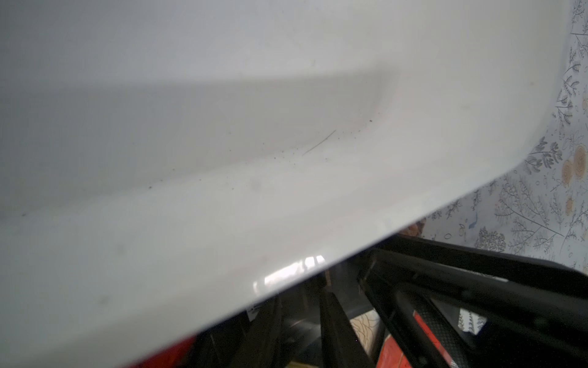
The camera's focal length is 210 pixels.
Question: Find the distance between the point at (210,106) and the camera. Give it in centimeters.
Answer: around 7.9 centimeters

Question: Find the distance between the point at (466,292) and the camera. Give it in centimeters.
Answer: around 6.3 centimeters

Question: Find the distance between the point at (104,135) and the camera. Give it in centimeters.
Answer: around 6.7 centimeters

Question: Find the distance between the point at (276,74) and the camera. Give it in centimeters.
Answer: around 8.8 centimeters

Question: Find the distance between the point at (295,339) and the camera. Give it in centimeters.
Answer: around 9.7 centimeters

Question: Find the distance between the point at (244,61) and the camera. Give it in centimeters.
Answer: around 8.3 centimeters

